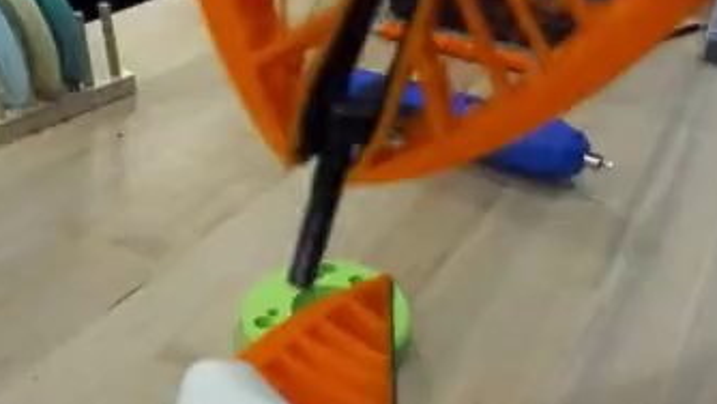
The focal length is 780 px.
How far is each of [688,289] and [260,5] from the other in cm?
42.9

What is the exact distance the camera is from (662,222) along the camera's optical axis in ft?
1.752

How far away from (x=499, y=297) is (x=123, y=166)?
0.282 meters

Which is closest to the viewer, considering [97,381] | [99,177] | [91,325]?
[97,381]

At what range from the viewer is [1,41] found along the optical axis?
55.2cm

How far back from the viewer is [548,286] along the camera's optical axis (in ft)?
1.529

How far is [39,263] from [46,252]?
0.40 inches

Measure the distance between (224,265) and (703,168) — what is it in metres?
0.381

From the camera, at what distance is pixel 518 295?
45.8 centimetres

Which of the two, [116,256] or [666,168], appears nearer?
[116,256]

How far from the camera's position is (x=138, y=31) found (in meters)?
0.777

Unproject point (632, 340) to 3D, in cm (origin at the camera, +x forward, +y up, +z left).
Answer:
(42.8, -7.8, -15.4)

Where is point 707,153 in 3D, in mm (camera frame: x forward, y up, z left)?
(626, 39, -283)

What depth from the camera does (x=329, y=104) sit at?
110 millimetres

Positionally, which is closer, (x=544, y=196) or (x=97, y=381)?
(x=97, y=381)

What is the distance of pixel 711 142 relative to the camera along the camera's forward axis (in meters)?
0.642

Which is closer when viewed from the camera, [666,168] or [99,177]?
[99,177]

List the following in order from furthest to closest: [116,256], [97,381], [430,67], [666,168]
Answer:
[666,168]
[116,256]
[97,381]
[430,67]

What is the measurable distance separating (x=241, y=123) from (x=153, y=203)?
0.128m

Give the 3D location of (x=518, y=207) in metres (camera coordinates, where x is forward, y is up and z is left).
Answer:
(0.541, -0.004, -0.112)

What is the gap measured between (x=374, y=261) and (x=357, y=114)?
1.229 ft

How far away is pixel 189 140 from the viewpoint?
0.598 meters

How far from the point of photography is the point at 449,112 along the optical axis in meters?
0.109
